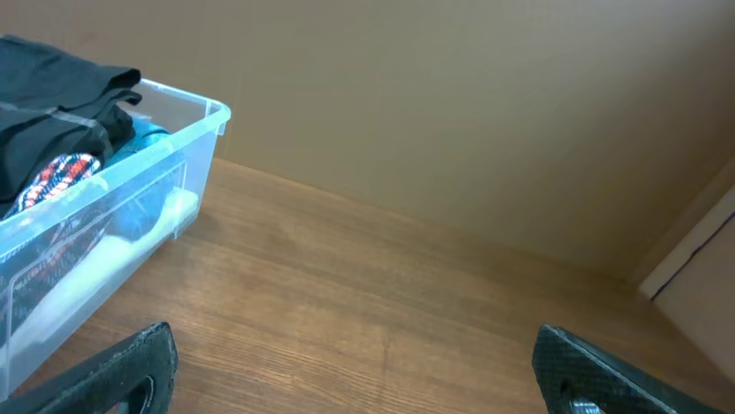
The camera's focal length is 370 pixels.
What's the straight-line gap from fingertip to the container seen at (77, 242) (m)? Digits only. 0.237
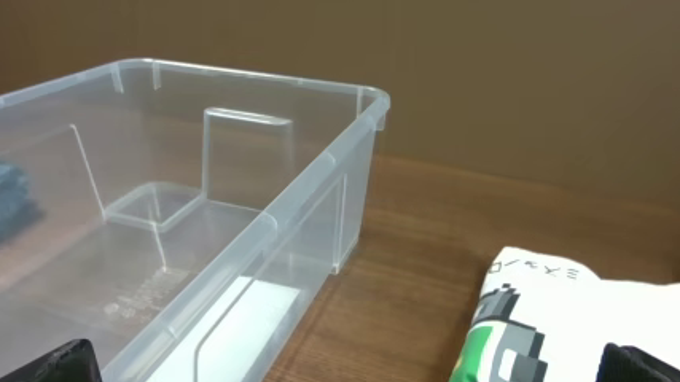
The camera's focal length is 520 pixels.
What's the straight-line gap from fingertip to the container seen at (172, 245) (m)? Digits only. 0.391
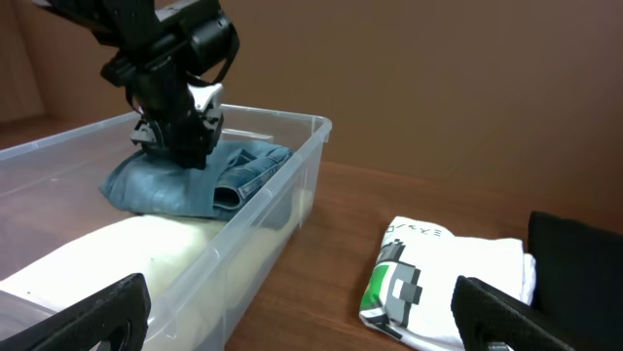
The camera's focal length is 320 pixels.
What's the straight-line gap from fingertip to the container seen at (54, 169) (m)? Digits only. 0.379
